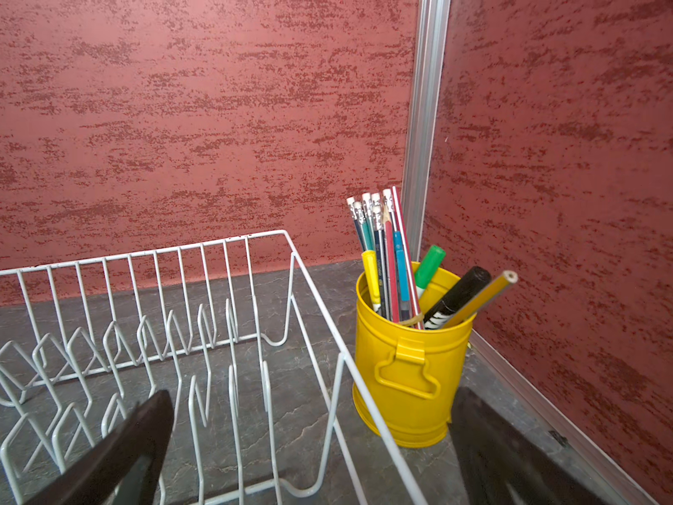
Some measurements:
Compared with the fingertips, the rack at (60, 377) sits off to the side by 0.26 m left.
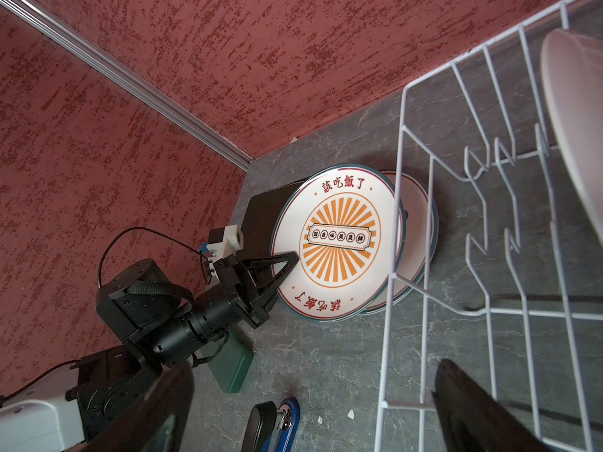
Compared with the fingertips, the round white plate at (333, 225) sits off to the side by 0.04 m right.
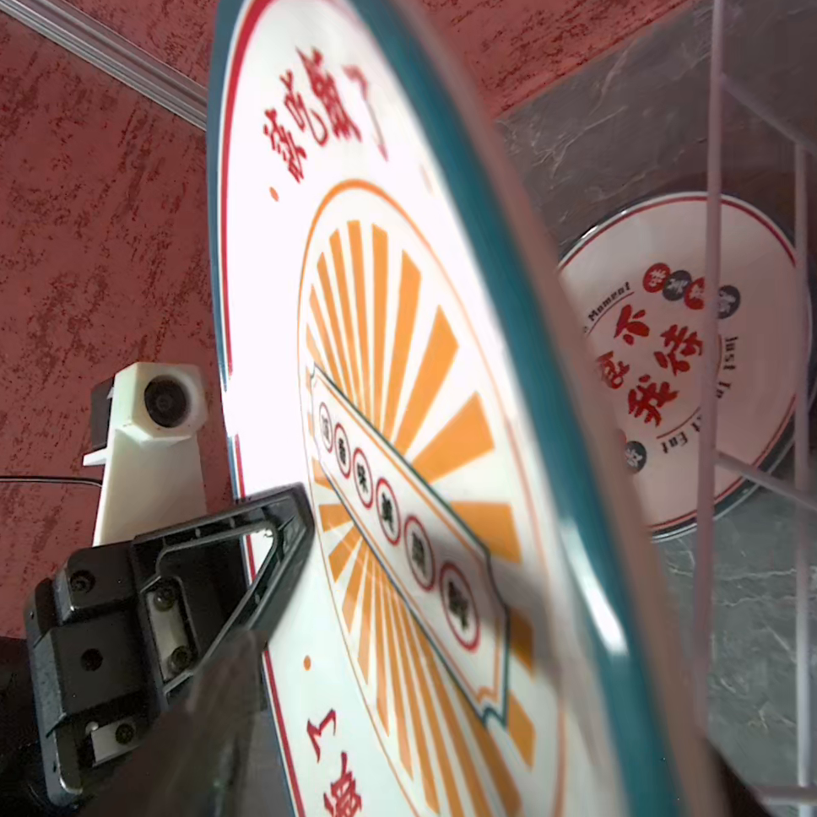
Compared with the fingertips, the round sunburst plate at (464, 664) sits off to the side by 0.01 m right.
